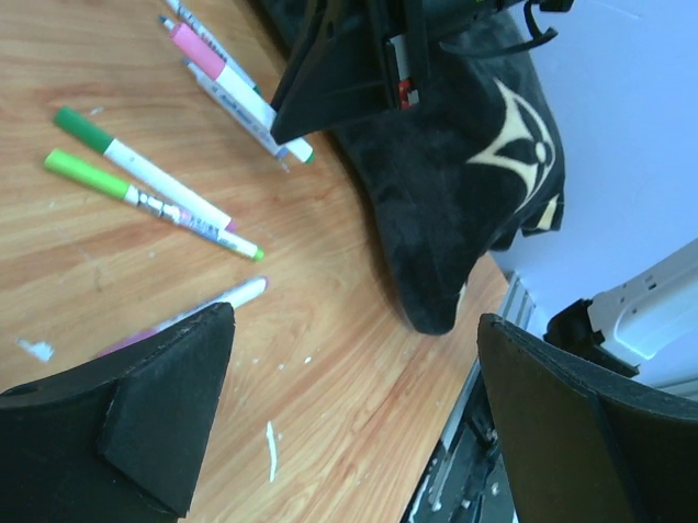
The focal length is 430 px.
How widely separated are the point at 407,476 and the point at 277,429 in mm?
133

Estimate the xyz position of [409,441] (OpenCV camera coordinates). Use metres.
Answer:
(0.051, 0.152, 0.359)

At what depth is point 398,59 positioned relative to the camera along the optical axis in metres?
0.249

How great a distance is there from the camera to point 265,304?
1.014 feet

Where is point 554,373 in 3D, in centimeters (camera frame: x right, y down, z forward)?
(4.4, 2.4, 9.0)

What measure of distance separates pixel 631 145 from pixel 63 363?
0.734 meters

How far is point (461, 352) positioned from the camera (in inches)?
19.46

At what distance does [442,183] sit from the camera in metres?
0.401

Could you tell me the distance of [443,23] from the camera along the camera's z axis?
245 millimetres

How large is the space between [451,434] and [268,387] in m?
0.216

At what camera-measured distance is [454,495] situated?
37.3 cm

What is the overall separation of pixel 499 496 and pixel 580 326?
0.187 metres

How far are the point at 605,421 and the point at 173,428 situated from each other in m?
0.093

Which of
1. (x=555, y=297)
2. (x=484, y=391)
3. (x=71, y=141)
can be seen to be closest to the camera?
(x=71, y=141)

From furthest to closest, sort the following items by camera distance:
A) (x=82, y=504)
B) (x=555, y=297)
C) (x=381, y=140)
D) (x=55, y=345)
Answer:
(x=555, y=297), (x=381, y=140), (x=55, y=345), (x=82, y=504)

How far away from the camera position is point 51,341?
0.664 feet

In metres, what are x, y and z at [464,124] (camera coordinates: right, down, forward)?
(0.107, -0.127, 0.396)

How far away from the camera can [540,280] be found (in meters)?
0.761

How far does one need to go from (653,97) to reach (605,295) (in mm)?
363

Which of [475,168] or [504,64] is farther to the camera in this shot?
[504,64]

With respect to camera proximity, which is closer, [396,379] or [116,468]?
[116,468]

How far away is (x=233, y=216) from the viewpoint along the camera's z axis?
0.324 metres

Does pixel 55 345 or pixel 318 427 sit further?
pixel 318 427
